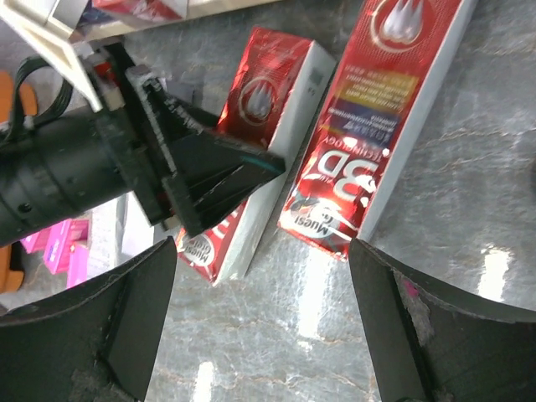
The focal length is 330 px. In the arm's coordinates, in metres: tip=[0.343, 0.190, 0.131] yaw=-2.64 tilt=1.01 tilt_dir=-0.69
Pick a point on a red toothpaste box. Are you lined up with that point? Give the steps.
Red toothpaste box: pixel (404, 41)
Spot straight below the gripper: (323, 237)
Gap right in the picture ~ 0.055 m
Gap up in the picture ~ 0.113 m
Picture right, in the arm's axes = (cos(yaw), sin(yaw)) = (cos(-2.64), sin(-2.64)) = (-0.877, -0.481)
Picture up, in the arm's axes = (-sin(yaw), cos(yaw)) = (0.481, -0.877)
Move = gap right * picture right + gap up * picture up = 0.055 * (-0.877, -0.481) + 0.113 * (0.481, -0.877) = (0.006, -0.126) m
Target = tip + move = (0.343, 0.190) + (0.006, -0.126) = (0.349, 0.064) m
Distance to move = sqrt(0.006**2 + (-0.126)**2) = 0.126 m
Lined up (within 0.02 m)? 0.126 >= 0.02, so no
